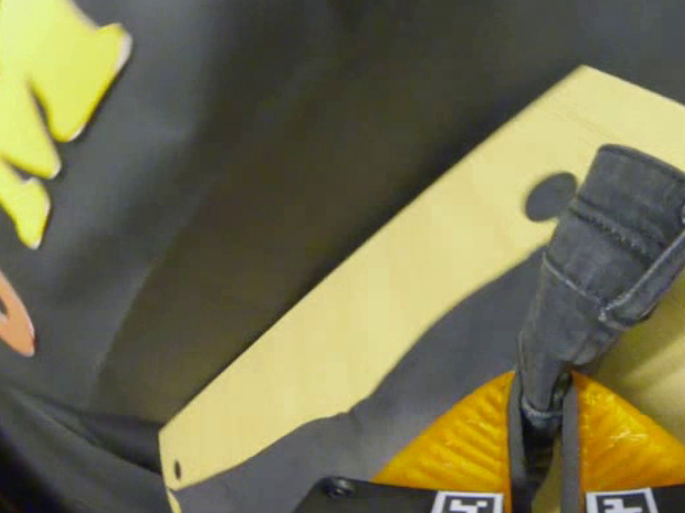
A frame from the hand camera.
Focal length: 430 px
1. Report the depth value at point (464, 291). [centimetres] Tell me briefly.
From the lens, point (464, 291) is about 31.9 cm away.
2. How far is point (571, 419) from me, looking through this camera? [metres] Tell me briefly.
The camera sees point (571, 419) at a depth of 0.097 m.
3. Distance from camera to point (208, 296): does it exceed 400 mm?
yes
